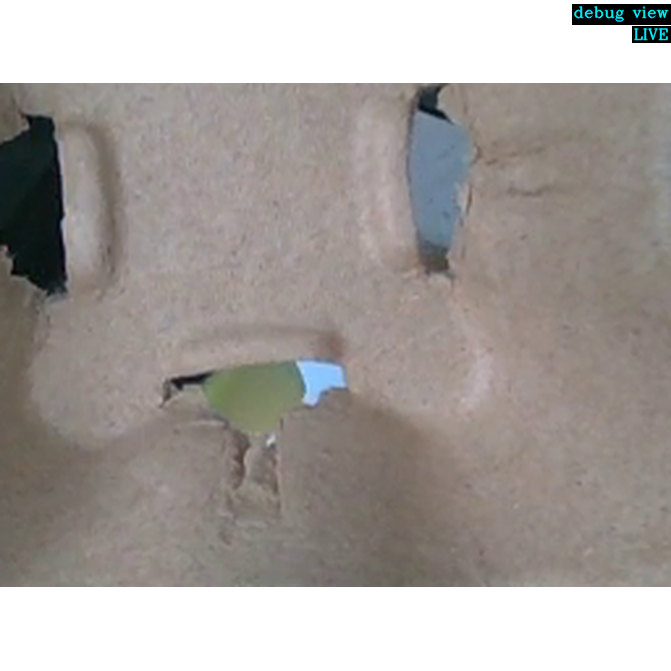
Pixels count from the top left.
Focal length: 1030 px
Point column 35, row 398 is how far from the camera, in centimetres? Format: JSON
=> {"value_cm": 11.5}
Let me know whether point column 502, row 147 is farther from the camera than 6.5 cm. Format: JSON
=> {"value": true}
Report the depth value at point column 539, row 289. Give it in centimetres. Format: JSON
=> {"value_cm": 10.9}
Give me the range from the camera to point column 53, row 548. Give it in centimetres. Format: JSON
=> {"value_cm": 10.2}
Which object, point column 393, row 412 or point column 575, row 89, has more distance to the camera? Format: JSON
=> {"value": "point column 393, row 412"}
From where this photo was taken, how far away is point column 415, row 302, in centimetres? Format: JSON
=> {"value_cm": 12.1}
